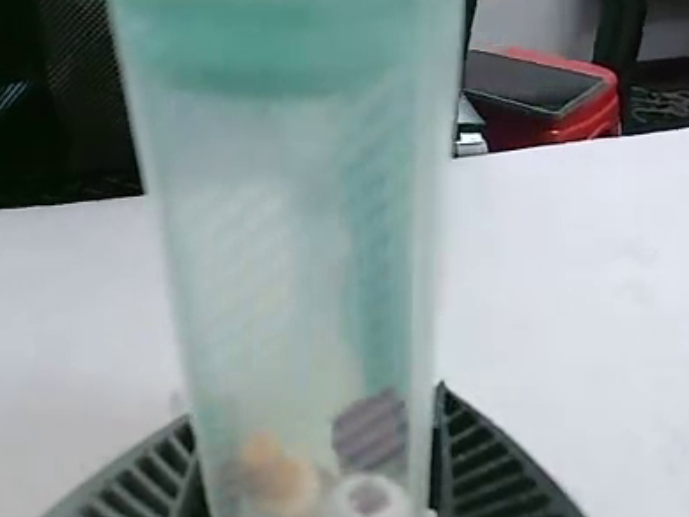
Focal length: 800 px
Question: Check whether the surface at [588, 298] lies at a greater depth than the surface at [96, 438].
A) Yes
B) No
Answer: A)

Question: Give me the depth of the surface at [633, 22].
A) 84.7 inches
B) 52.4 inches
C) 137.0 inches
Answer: A)

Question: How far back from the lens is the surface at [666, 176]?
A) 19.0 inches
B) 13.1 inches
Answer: A)

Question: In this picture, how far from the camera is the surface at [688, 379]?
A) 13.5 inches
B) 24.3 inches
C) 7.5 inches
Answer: A)

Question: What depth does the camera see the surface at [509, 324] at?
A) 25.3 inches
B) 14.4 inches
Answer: B)

